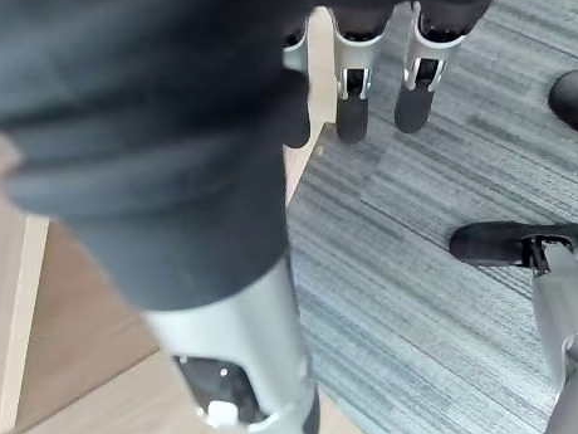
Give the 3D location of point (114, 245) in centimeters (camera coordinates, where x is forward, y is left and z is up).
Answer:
(4.7, 2.1, -0.3)

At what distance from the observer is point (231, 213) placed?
4.9cm

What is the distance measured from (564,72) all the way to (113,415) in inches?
28.46

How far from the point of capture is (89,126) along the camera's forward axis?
0.040m

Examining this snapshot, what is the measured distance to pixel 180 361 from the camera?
64 millimetres

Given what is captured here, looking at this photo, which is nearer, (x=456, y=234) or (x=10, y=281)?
(x=10, y=281)

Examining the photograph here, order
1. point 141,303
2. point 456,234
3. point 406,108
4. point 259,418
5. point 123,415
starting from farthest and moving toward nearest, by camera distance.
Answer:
point 456,234 > point 123,415 > point 406,108 > point 259,418 > point 141,303

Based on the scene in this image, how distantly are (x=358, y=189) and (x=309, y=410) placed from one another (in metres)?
0.570

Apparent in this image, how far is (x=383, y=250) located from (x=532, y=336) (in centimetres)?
25.7

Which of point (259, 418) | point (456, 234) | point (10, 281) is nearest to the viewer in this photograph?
point (259, 418)

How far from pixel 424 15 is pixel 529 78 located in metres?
0.517

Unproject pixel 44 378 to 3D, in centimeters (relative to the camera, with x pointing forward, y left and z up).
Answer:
(47.8, 29.8, -19.7)

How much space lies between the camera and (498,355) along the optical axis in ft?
1.927

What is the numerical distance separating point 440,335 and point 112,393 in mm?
499

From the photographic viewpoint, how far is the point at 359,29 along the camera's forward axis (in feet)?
0.328

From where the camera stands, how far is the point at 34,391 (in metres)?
0.457

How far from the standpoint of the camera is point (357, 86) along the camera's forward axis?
0.157 m

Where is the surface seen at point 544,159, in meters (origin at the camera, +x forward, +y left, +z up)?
(0.512, -0.353, 0.080)

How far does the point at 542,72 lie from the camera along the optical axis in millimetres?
498

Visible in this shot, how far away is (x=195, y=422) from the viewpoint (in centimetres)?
52.5

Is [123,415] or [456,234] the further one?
[456,234]

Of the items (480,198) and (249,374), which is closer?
(249,374)

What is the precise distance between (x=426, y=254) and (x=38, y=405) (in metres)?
0.561
